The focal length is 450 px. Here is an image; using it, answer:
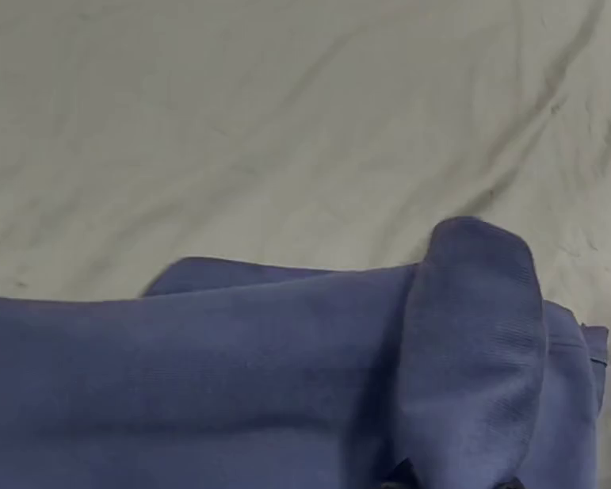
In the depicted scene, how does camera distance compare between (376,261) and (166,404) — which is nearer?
(166,404)

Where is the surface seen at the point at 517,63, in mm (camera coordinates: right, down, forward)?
(140, -132, 275)

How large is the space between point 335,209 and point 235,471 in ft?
0.423

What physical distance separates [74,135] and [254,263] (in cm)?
12.1

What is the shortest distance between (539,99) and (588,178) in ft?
0.215

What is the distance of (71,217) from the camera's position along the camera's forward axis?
200 mm

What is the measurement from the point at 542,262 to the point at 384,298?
4.85 inches

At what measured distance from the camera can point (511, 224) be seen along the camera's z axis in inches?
8.60

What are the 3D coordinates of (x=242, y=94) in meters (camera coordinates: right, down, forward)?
(-0.037, -0.079, 0.236)

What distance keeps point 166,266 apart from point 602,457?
226 mm

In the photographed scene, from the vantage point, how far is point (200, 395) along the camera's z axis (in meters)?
0.126

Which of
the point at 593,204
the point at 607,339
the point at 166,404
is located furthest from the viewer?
the point at 593,204

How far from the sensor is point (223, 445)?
0.123 m

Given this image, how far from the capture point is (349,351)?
0.128m

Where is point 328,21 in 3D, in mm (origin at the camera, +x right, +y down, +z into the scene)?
(7, -140, 267)

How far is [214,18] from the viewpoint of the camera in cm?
25.8

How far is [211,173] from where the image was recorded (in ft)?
0.709

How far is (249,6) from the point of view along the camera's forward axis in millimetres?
266

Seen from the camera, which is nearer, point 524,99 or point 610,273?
point 610,273

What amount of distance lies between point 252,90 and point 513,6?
0.232 metres

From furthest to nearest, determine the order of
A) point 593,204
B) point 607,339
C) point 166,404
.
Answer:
1. point 593,204
2. point 607,339
3. point 166,404

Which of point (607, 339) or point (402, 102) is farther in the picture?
point (402, 102)

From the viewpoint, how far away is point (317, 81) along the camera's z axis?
24.5 centimetres
